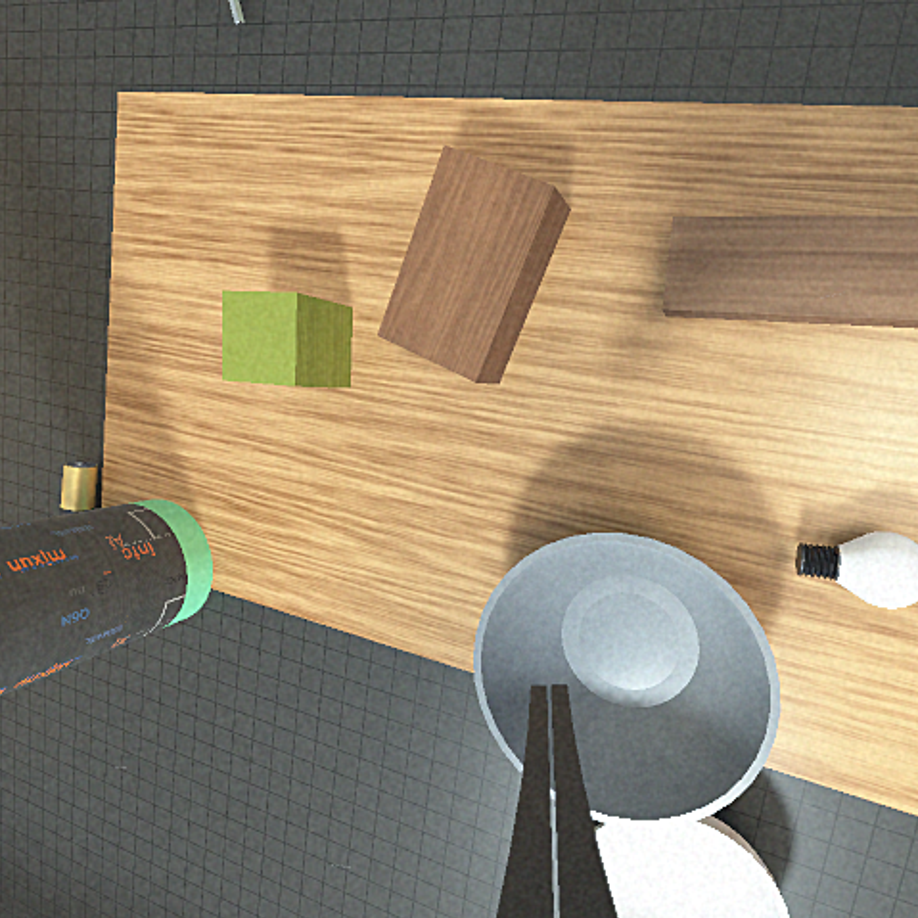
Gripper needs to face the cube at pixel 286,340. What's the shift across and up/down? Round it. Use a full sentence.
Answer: Depth aside, aligning with the cube at pixel 286,340 needs a move of 10cm left and 7cm up.
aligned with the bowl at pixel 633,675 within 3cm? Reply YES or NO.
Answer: NO
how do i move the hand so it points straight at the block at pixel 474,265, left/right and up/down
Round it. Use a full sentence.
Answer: To point right at the block at pixel 474,265, I need to shift 3cm left and 10cm up.
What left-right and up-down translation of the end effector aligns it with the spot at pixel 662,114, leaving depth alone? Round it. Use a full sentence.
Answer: The gripper is lined up with the spot at pixel 662,114 once it moves 4cm right and 16cm up.
